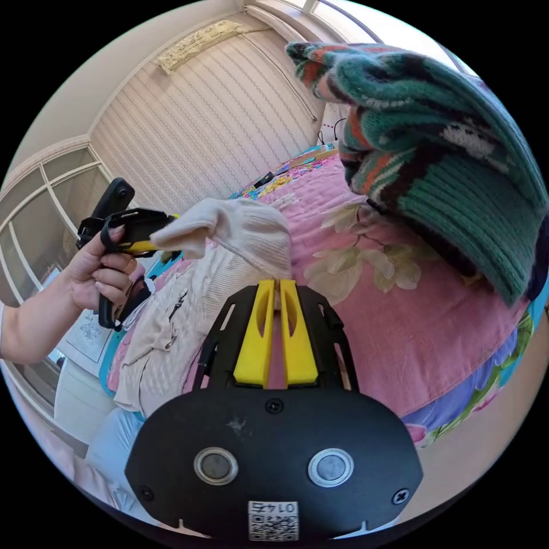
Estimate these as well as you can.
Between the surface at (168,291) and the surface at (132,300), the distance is 37.8 cm.
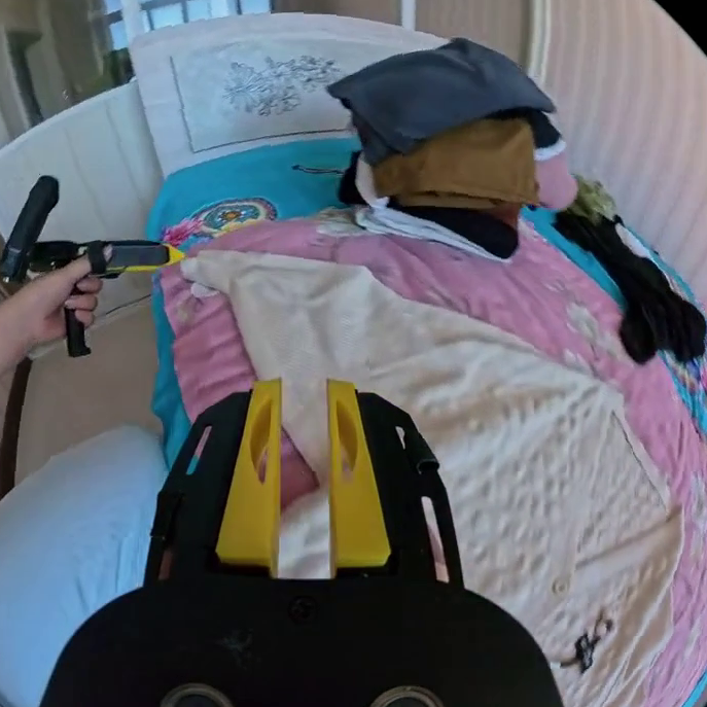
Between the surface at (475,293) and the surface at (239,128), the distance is 81.4 cm.
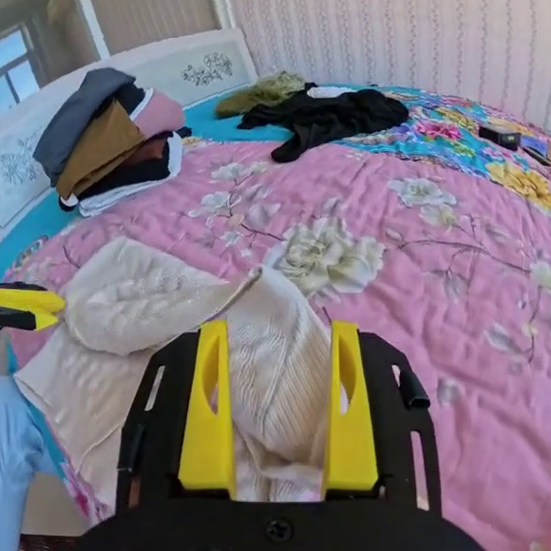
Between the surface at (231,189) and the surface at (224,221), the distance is 11.3 cm.
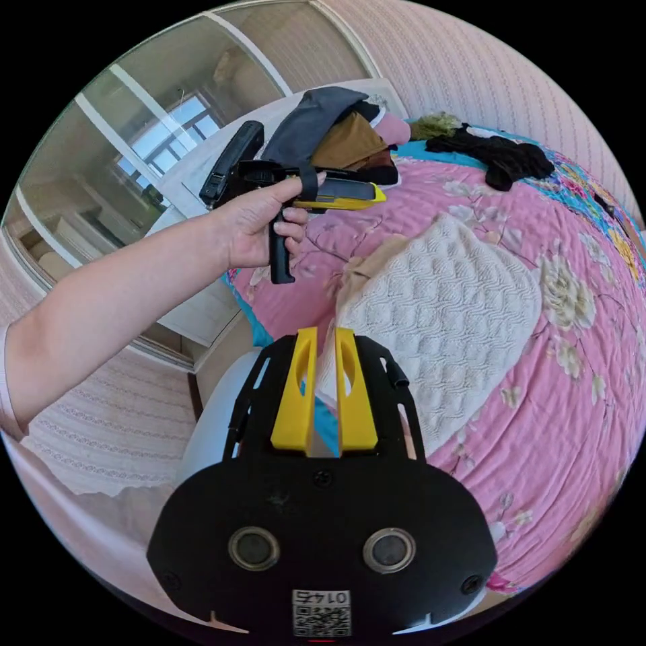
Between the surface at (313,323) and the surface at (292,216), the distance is 19.8 cm.
